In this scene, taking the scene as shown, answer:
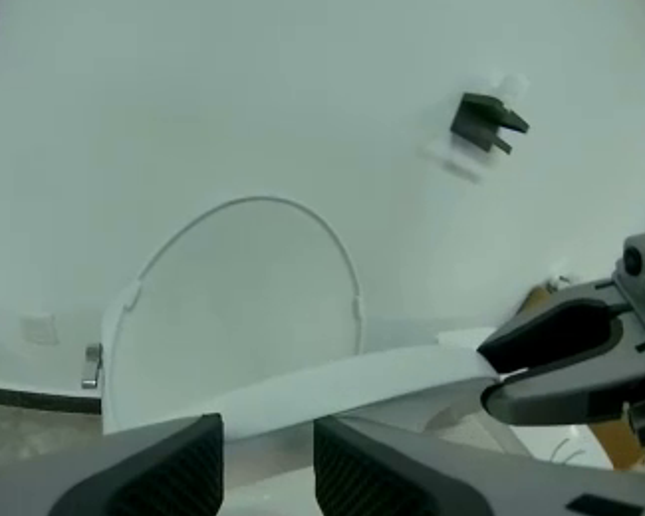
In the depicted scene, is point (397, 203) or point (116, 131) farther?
point (397, 203)

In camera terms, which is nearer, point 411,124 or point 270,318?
point 270,318

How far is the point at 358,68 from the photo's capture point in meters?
0.54

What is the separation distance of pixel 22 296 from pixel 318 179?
2.362 feet

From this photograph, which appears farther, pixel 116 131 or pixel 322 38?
pixel 322 38

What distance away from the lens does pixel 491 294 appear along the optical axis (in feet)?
3.63

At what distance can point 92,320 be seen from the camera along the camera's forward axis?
0.56 meters

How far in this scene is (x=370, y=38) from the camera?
1.699 feet

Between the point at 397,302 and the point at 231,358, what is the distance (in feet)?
2.16

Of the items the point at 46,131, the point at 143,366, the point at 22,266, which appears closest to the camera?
the point at 143,366

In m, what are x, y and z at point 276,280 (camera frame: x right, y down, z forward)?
(-0.054, 0.027, 0.354)

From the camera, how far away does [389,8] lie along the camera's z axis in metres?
0.50

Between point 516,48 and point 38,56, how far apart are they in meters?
1.04

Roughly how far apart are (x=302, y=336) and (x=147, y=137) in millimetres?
430

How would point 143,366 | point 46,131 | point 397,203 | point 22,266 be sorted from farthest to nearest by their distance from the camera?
1. point 397,203
2. point 22,266
3. point 46,131
4. point 143,366

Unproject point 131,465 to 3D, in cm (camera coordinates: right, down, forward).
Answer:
(-4.6, 5.3, 5.6)

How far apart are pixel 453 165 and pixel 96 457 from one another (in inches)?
33.26

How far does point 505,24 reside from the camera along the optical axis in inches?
23.49

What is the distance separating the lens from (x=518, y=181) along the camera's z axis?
2.861 ft

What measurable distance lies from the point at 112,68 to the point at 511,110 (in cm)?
81.0

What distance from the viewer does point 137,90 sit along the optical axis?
0.41m

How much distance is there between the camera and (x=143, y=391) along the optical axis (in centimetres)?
30.7

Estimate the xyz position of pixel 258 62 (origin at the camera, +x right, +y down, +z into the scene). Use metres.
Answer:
(-0.101, -0.347, 0.470)
